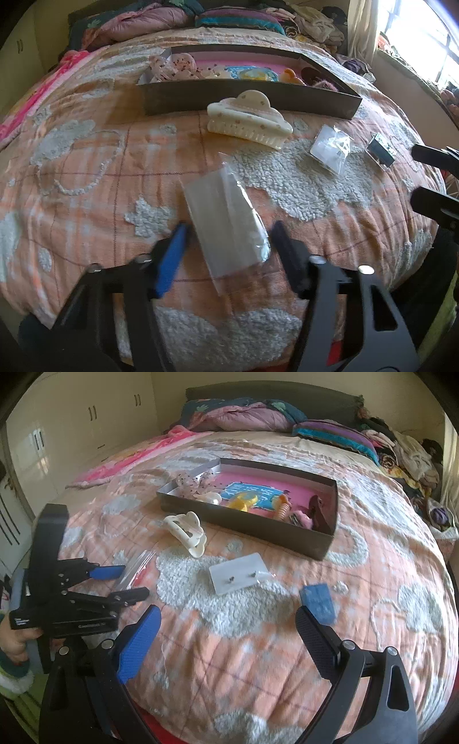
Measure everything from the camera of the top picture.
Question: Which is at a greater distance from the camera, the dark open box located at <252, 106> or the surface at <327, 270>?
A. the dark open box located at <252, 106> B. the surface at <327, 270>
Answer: A. the dark open box located at <252, 106>

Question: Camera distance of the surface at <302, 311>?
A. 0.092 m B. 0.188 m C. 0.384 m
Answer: A. 0.092 m

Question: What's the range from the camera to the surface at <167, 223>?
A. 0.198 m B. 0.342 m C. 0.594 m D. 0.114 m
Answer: D. 0.114 m

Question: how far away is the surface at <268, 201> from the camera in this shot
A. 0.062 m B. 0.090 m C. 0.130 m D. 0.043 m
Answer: C. 0.130 m

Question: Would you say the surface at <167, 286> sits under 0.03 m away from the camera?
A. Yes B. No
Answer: B. No

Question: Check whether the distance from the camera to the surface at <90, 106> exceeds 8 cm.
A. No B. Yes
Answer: B. Yes

